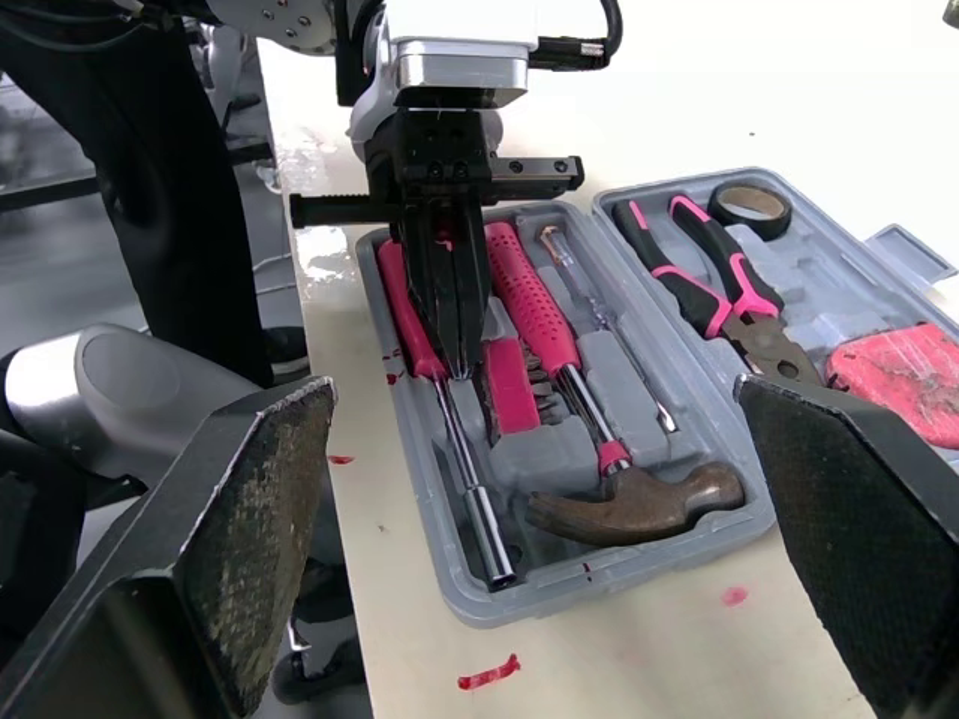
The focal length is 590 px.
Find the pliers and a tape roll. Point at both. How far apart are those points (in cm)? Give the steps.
Pliers: pixel (743, 315), depth ≈ 26.0 cm
Tape roll: pixel (737, 202), depth ≈ 31.2 cm
Gap across the image ≈ 6.8 cm
Depth gap = 31.2 - 26.0 = 5.2 cm
Straight-line distance = √(gap across the image² + depth gap²) = √(6.8² + 5.2²) = 8.6 cm
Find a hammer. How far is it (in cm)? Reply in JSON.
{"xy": [645, 508], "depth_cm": 19.6}
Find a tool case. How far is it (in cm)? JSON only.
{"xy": [847, 288], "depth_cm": 27.2}
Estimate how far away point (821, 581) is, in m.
0.078
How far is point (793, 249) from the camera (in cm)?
29.2
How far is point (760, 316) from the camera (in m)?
0.256
